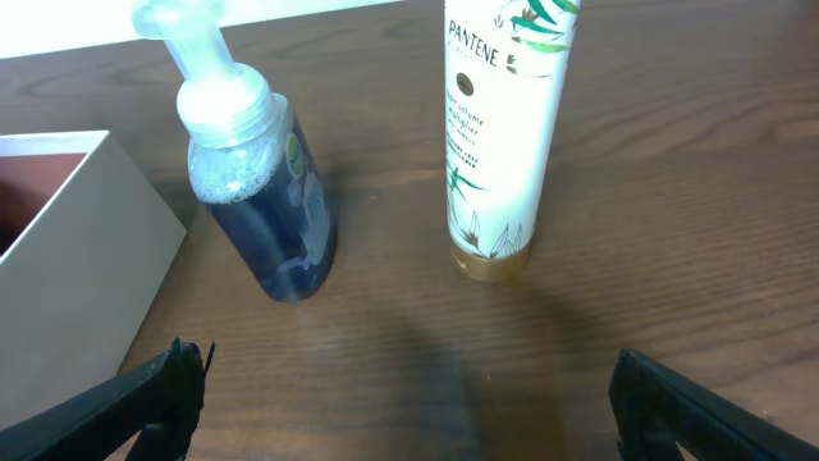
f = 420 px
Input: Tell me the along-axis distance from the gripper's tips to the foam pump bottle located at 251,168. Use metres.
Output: Approx. 0.111 m.
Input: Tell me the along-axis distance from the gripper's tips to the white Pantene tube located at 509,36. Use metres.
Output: Approx. 0.080 m.
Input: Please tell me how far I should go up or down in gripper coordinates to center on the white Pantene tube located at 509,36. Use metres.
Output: 0.072 m up.
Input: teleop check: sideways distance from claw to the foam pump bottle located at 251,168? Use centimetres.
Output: 7.1 cm to the left.
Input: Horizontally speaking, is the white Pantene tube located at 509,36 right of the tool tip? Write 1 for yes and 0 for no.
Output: 1
